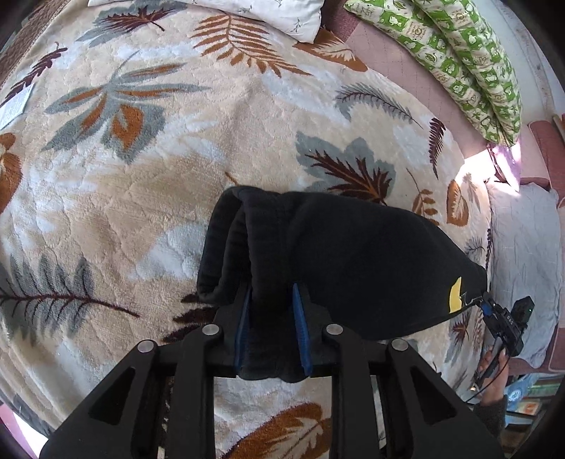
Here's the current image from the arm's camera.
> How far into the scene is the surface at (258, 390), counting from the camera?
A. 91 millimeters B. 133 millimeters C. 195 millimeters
B. 133 millimeters
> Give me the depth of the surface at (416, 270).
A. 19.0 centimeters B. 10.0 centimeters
A. 19.0 centimeters
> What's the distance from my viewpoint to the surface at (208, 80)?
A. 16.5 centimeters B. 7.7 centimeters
A. 16.5 centimeters
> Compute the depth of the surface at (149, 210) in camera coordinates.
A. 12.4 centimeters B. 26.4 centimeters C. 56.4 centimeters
A. 12.4 centimeters
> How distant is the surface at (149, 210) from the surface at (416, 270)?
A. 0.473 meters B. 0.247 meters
B. 0.247 meters
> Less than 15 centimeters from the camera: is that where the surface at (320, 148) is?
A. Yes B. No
B. No
